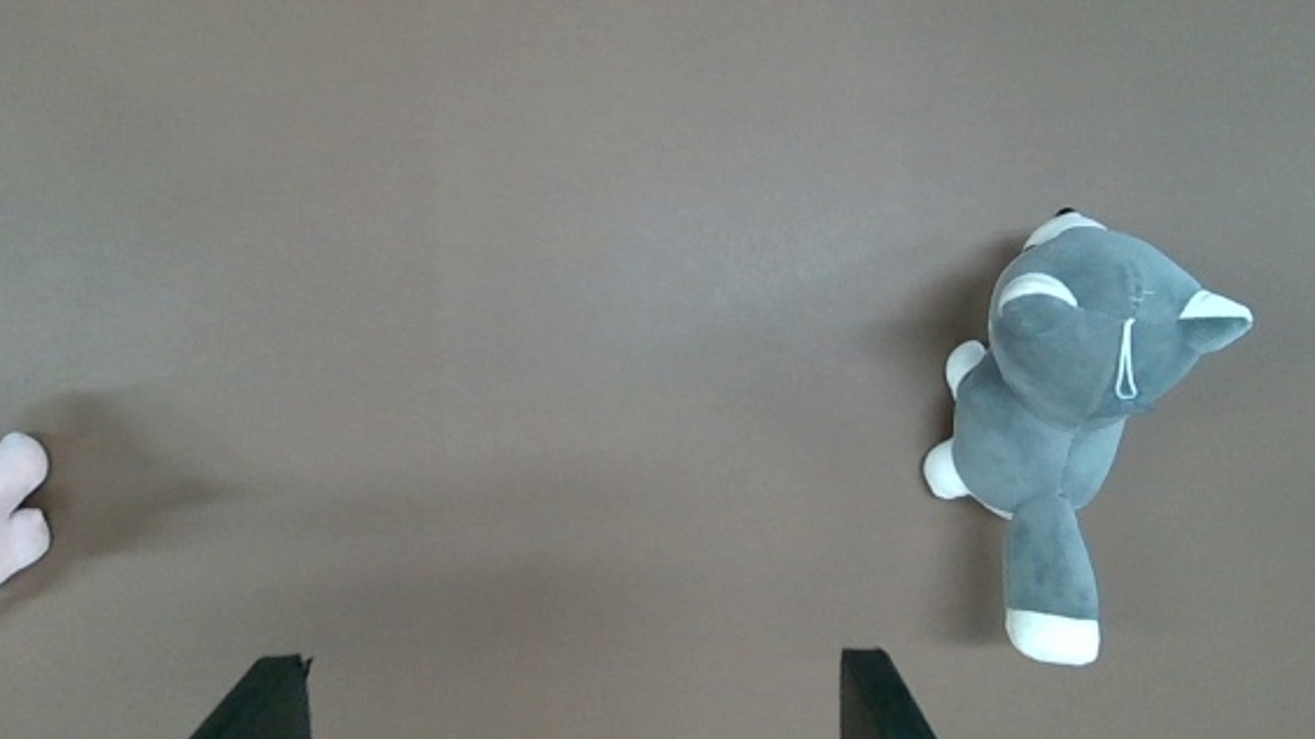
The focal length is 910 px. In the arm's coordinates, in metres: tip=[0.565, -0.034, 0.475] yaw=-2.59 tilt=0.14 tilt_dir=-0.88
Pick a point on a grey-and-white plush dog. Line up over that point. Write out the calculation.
Grey-and-white plush dog: at (1099, 325)
Going straight down, the gripper lands at: (628, 438)
Gap right in the image ≈ 0.263 m
Gap up in the image ≈ 0.073 m
Image right, in the arm's axes = (cos(yaw), sin(yaw)) = (cos(-2.59), sin(-2.59)) = (-0.852, -0.524)
Image up, in the arm's axes = (-sin(yaw), cos(yaw)) = (0.524, -0.852)
Move = gap right * image right + gap up * image up = 0.263 * (-0.852, -0.524) + 0.073 * (0.524, -0.852) = (-0.186, -0.200) m
Target = tip + move = (0.565, -0.034) + (-0.186, -0.200) = (0.379, -0.234) m
Distance to move = sqrt((-0.186)^2 + (-0.200)^2) = 0.273 m
Lined up already (within 0.02 m)? 0.273 >= 0.02, so no
